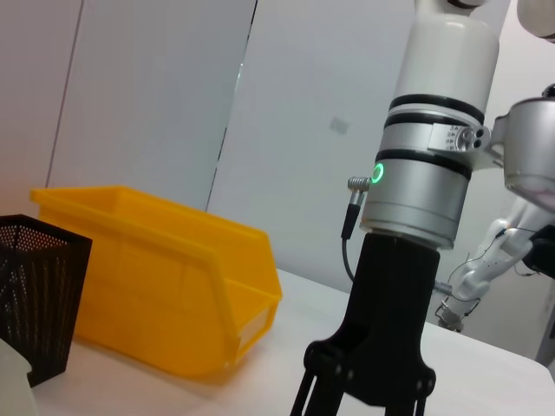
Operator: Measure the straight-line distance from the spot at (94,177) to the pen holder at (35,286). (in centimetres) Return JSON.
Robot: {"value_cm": 31.1}
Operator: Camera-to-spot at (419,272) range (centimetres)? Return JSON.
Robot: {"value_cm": 29.5}
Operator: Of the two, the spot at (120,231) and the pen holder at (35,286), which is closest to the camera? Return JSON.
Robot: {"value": "pen holder at (35,286)"}
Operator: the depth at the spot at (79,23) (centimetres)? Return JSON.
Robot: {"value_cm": 55.9}
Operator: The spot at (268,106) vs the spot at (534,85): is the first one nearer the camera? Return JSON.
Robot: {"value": true}
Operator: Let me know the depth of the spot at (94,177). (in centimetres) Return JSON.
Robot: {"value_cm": 65.5}
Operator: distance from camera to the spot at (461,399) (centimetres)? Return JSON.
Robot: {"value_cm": 57.0}
